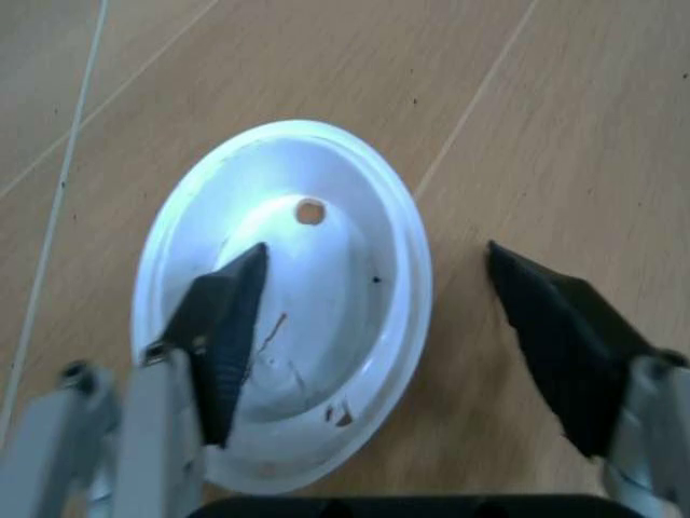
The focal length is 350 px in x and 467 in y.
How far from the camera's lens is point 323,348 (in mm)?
126

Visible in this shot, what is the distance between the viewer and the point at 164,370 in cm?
7.7

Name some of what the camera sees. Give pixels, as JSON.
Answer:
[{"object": "white disc", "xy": [286, 291]}]

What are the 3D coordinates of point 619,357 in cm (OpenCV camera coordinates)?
(6.7, 1.7, 8.2)

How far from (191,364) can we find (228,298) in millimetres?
18

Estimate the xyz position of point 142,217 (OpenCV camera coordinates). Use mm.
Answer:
(-82, -14, 142)

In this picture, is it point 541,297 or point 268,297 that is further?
point 268,297

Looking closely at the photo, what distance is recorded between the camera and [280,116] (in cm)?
15.5

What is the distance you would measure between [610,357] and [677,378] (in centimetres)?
1.2

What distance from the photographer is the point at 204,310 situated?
96 millimetres

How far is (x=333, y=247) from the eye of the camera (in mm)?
138

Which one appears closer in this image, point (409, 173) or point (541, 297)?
point (541, 297)

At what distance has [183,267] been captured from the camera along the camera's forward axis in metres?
0.126

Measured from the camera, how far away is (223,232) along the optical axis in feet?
0.459

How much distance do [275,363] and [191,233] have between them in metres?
0.048

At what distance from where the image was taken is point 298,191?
14.6 centimetres

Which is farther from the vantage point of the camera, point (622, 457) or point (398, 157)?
point (398, 157)

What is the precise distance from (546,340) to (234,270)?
0.096m
